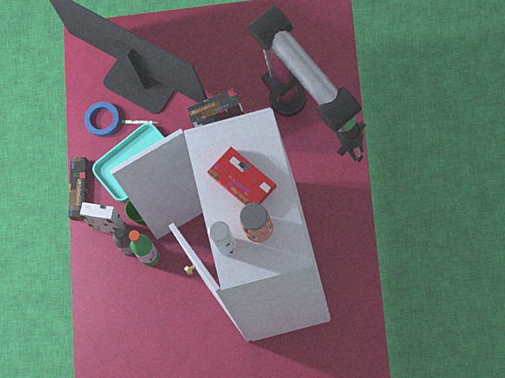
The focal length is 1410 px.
[request] How far is pixel <119, 150> beyond the can seen at <222, 238> as seen from the camera? (in m) Use a full sentence.
[reply] Depth-wise, pixel <119, 150> exceeds the can seen at <222, 238> by 0.9 meters.
[request] Give me the range from the camera to pixel <298, 321>. (in m) Use a full sentence.
[reply] The range from the camera to pixel <298, 321> is 4.0 meters.
[request] Tell me the distance between the camera and the bottle seen at <144, 249>. (in m) Use a full sentence.
[reply] From the lens, the bottle seen at <144, 249> is about 4.1 meters away.
[request] What is the depth value of the monitor seen at <137, 62>? (in m) Use a full sentence.
[reply] The camera sees the monitor seen at <137, 62> at a depth of 4.2 meters.
[request] Estimate the camera's range to pixel <190, 18>. (in m) Use a full sentence.
[reply] From the lens, pixel <190, 18> is about 4.5 meters away.
